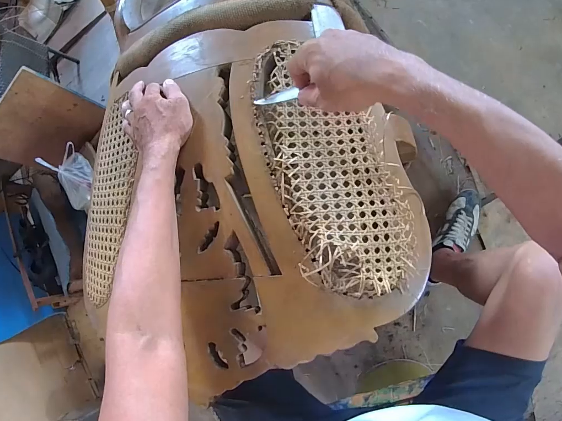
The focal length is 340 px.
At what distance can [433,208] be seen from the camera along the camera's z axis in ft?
2.98

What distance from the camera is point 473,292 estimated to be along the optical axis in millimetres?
519

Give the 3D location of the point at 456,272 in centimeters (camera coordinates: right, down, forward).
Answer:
(36.0, 12.5, 62.0)

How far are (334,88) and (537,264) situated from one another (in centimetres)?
36.1

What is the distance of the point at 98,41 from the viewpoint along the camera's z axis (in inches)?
48.09

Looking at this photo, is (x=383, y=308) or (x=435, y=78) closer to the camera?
(x=435, y=78)

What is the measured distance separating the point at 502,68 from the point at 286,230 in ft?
3.03

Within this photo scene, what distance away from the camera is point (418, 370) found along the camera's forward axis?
750 millimetres

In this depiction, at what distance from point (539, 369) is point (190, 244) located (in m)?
0.54

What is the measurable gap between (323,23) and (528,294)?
1.662 ft

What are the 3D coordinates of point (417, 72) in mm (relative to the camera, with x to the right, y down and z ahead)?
(106, -107, 232)

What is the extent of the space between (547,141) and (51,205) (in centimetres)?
147.1

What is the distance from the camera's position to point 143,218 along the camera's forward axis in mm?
339

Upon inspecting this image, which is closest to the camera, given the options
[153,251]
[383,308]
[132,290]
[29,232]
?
[132,290]

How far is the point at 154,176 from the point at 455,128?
0.32 metres

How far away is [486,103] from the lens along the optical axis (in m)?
0.22

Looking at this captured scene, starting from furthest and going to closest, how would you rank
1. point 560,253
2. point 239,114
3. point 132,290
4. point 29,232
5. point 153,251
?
point 29,232
point 239,114
point 153,251
point 132,290
point 560,253

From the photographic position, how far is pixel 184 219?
434mm

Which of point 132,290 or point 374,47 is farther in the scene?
point 132,290

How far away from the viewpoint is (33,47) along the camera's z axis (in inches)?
39.18

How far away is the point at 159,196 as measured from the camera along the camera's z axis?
14.29 inches

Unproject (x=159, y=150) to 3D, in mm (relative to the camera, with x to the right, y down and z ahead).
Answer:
(-148, -74, 394)

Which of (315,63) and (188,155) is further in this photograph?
(188,155)
